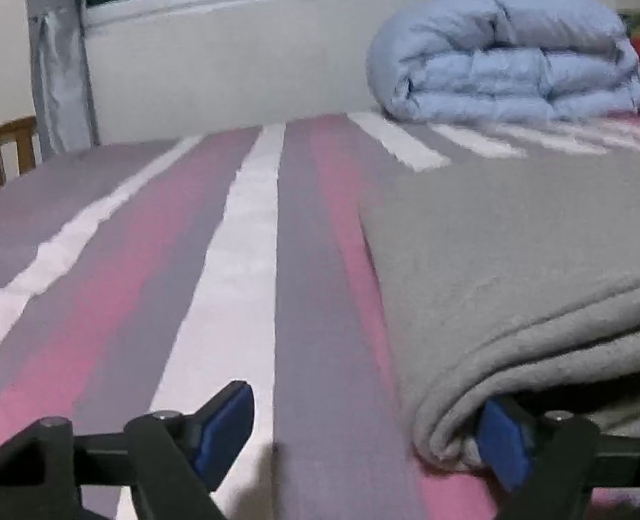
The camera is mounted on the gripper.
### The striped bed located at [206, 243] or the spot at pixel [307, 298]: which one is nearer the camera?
the spot at pixel [307, 298]

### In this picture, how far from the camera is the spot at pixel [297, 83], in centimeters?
167.3 centimeters

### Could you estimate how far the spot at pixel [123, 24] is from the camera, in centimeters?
154.2 centimeters

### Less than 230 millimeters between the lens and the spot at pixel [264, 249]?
no

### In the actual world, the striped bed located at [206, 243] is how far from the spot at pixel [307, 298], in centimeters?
14.8 centimeters

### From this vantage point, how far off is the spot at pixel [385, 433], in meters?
0.178 meters

